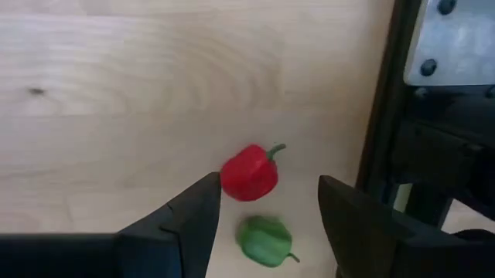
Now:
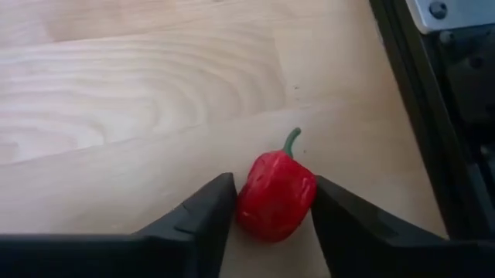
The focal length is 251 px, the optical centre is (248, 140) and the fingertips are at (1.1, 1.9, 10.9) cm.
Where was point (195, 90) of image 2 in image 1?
[204, 80]
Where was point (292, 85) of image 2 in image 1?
[285, 90]
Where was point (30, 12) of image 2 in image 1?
out of view
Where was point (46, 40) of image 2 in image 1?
[80, 12]
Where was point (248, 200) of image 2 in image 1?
[233, 175]
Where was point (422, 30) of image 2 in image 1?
[405, 81]
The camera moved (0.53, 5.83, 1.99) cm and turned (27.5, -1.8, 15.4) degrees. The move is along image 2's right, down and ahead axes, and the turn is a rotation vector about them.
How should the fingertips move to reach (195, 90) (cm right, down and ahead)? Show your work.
Same point in image 1: (204, 80)
Lens distortion: small
Without the rotation = (204, 80) rotated by (-27.5, 1.8, -15.4) degrees = (214, 214)
Shift in y = 214 - 90 = 124 px
Pixels from centre = 214 - 140 = 74 px
Depth = (focal length · move down - pixels from centre · move ahead) / shift = (251 · 5.83 - 74 · 1.99) / 124 = (1463.33 - 147.26) / 124 = 1316.07 / 124 = 10.6 cm
Right of the camera = (x - centre x) · depth / focal length = (195 - 248) · 10.6 / 251 = -2.2 cm
Down from the camera = (y - centre y) · depth / focal length = (90 - 140) · 10.6 / 251 = -2.1 cm
From the fingertips = (right, down, depth) - fingertips = (-2.2, -2.1, 10.6) - (1.1, 1.9, 10.9) = (-3.3, -4.0, -0.3) cm
Between the fingers? no
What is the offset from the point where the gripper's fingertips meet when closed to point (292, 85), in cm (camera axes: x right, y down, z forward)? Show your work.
Same point in image 1: (285, 90)
Lens distortion: small
Without the rotation = (285, 90) rotated by (-27.5, 1.8, -15.4) degrees = (295, 202)
Shift in y = 202 - 85 = 117 px
Pixels from centre = 202 - 140 = 62 px
Depth = (focal length · move down - pixels from centre · move ahead) / shift = (251 · 5.83 - 62 · 1.99) / 117 = (1463.33 - 123.38) / 117 = 1339.95 / 117 = 11.5 cm
Right of the camera = (x - centre x) · depth / focal length = (292 - 248) · 11.5 / 251 = 2.0 cm
Down from the camera = (y - centre y) · depth / focal length = (85 - 140) · 11.5 / 251 = -2.5 cm
From the fingertips = (right, down, depth) - fingertips = (2.0, -2.5, 11.5) - (1.1, 1.9, 10.9) = (0.9, -4.4, 0.6) cm
Between the fingers? no
